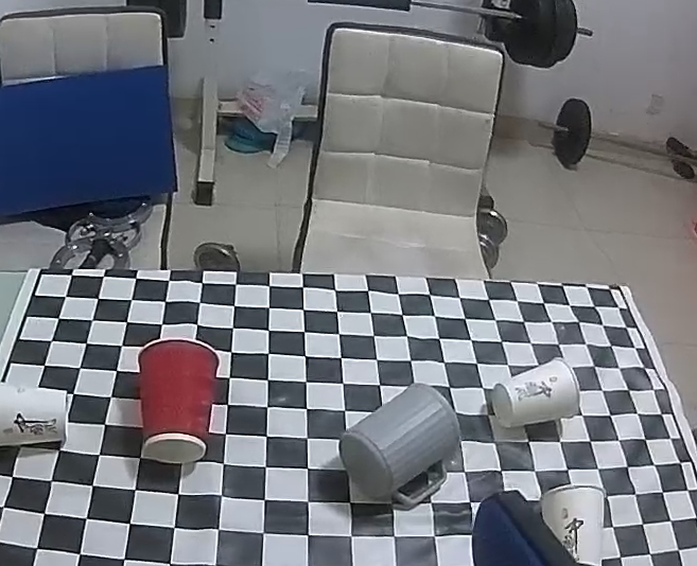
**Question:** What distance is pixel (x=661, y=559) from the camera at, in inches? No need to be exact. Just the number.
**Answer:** 26

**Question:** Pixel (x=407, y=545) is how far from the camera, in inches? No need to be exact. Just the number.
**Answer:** 25

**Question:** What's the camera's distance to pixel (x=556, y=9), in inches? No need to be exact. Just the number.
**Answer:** 80

